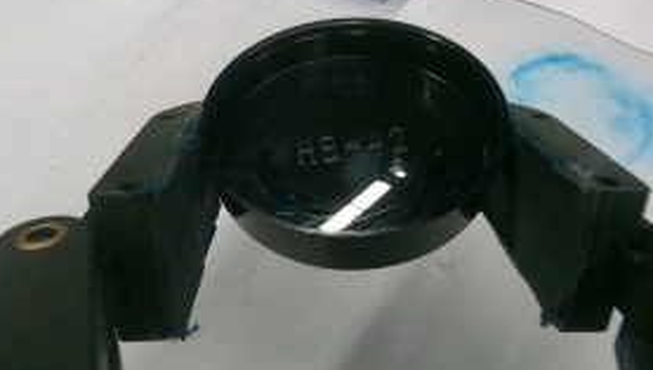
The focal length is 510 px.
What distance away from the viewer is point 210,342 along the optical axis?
5.77 inches

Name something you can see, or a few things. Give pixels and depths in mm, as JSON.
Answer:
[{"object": "round black cap", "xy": [359, 140], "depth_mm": 95}]

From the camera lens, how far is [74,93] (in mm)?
208

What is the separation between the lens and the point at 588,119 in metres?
0.16

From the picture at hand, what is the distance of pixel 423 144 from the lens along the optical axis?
9.2cm

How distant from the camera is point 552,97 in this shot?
170mm

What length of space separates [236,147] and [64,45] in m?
0.17

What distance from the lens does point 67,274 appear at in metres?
0.06

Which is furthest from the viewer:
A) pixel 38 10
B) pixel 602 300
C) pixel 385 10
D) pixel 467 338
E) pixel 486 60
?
pixel 38 10

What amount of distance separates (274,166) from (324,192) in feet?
0.04

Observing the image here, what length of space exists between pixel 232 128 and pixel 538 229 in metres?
0.06

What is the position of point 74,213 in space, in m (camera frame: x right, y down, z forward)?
(-0.088, 0.010, 0.177)

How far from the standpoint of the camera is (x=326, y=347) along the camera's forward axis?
141 mm

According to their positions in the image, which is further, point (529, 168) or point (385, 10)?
point (385, 10)

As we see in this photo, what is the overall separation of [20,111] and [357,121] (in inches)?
6.84

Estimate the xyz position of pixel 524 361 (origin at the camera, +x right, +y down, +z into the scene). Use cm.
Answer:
(5.0, 4.5, 13.1)

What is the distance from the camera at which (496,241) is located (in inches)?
5.82

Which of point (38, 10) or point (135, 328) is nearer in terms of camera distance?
point (135, 328)
